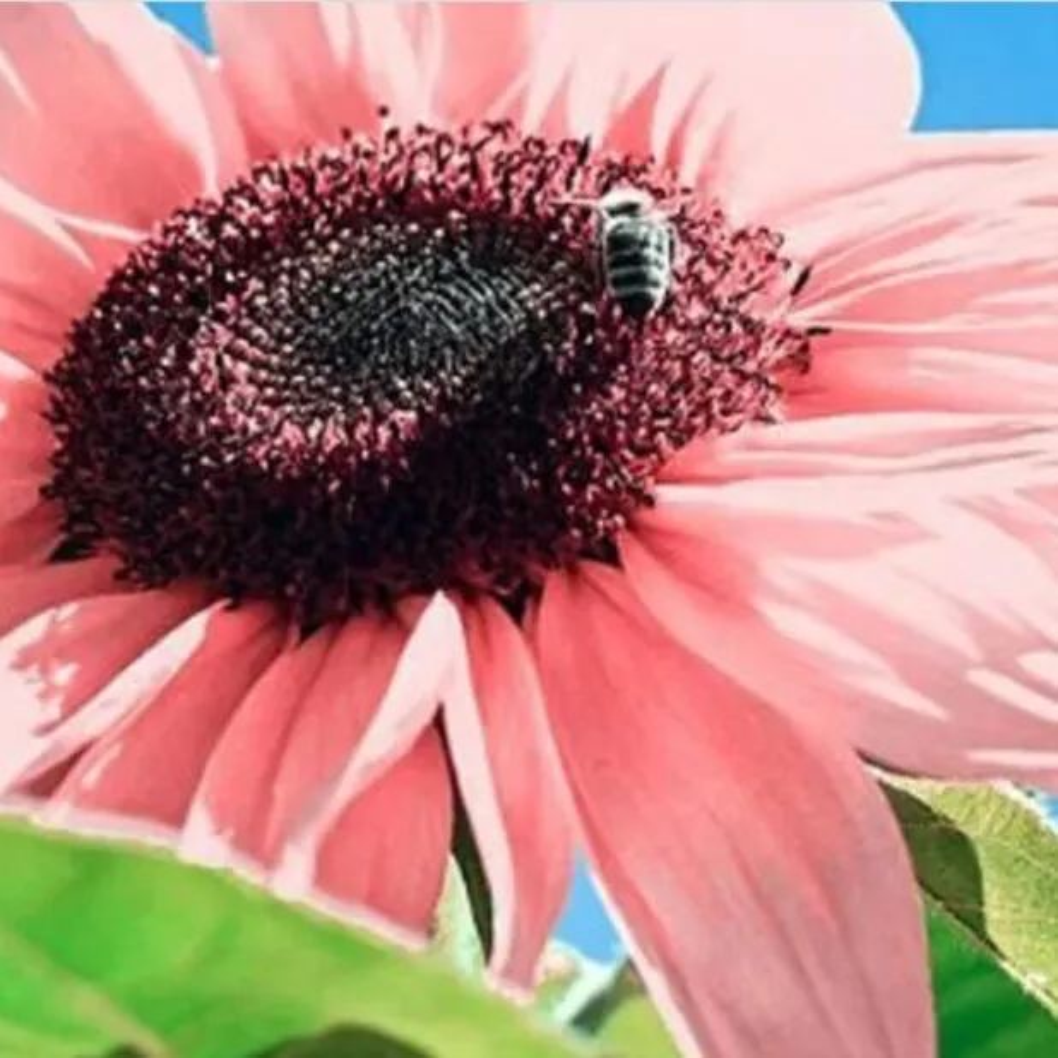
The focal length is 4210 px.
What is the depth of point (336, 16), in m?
0.51
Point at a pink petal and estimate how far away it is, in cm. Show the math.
Position in the image: (509, 788)
Edges: (485, 600), (529, 986)
Span in the image = sqrt((529 - 485)**2 + (986 - 600)**2) = 388 px
True span ~ 3.5 cm
Distance from the camera = focal length * true span / span in the image = 4210 * 3.5 / 388 = 38.0 cm
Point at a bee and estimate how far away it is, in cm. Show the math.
Position in the image: (634, 249)
Edges: (620, 187), (647, 315)
Span in the image = sqrt((647 - 620)**2 + (315 - 187)**2) = 131 px
True span ~ 1.4 cm
Distance from the camera = focal length * true span / span in the image = 4210 * 1.4 / 131 = 45.0 cm
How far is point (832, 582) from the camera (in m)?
0.39
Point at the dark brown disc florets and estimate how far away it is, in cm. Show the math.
Position in the image: (403, 370)
Edges: (59, 437), (788, 283)
Span in the image = sqrt((788 - 59)**2 + (437 - 283)**2) = 745 px
True span ~ 8.3 cm
Distance from the camera = focal length * true span / span in the image = 4210 * 8.3 / 745 = 46.9 cm
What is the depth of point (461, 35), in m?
0.49
